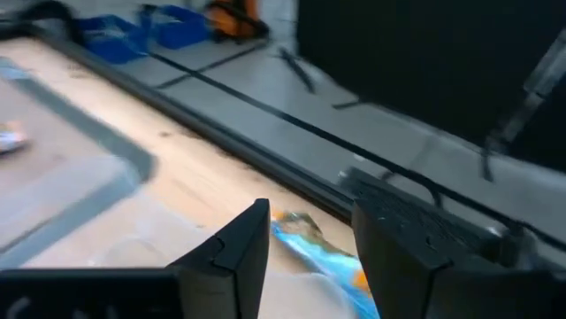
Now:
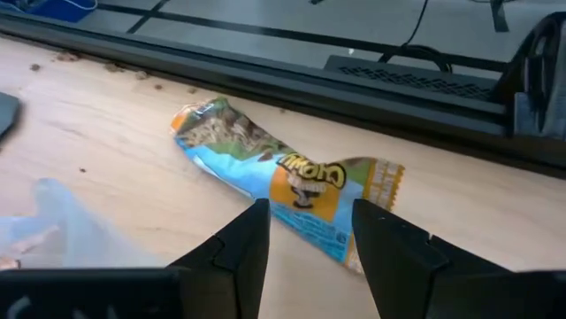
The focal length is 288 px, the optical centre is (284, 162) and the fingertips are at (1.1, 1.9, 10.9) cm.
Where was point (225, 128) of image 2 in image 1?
[312, 230]
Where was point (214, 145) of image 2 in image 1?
[306, 237]
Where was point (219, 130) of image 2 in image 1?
[308, 230]
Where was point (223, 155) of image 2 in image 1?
[314, 245]
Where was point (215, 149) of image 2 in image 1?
[307, 239]
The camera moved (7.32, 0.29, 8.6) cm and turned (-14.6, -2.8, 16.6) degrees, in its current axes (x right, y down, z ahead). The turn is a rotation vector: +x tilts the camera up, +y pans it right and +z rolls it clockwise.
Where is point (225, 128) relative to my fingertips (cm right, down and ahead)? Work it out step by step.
Match in image 1: (312, 230)
Lens distortion: small
With the camera's turn undone = (312, 230) rotated by (14.6, 2.8, -16.6) degrees = (333, 144)
Shift in x = 333 - 225 = 108 px
Pixels from centre = 333 - 284 = 49 px
Depth = (focal length * move right - pixels from centre * move ahead) / shift = (288 * 7.32 - 49 * 8.6) / 108 = (2108.16 - 421.4) / 108 = 1686.76 / 108 = 15.6 cm
Right of the camera = (x - centre x) * depth / focal length = (225 - 284) * 15.6 / 288 = -3.2 cm
Down from the camera = (y - centre y) * depth / focal length = (128 - 162) * 15.6 / 288 = -1.8 cm
From the fingertips = (right, down, depth) - fingertips = (-3.2, -1.8, 15.6) - (1.1, 1.9, 10.9) = (-4.3, -3.7, 4.7) cm
Between the fingers? no
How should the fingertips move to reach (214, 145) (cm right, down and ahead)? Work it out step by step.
Match in image 1: (306, 237)
Lens distortion: small
With the camera's turn undone = (306, 237) rotated by (14.6, 2.8, -16.6) degrees = (329, 152)
Shift in x = 329 - 214 = 115 px
Pixels from centre = 329 - 284 = 45 px
Depth = (focal length * move right - pixels from centre * move ahead) / shift = (288 * 7.32 - 45 * 8.6) / 115 = (2108.16 - 387) / 115 = 1721.16 / 115 = 15.0 cm
Right of the camera = (x - centre x) * depth / focal length = (214 - 284) * 15.0 / 288 = -3.6 cm
Down from the camera = (y - centre y) * depth / focal length = (145 - 162) * 15.0 / 288 = -0.9 cm
From the fingertips = (right, down, depth) - fingertips = (-3.6, -0.9, 15.0) - (1.1, 1.9, 10.9) = (-4.7, -2.8, 4.1) cm
Between the fingers? no
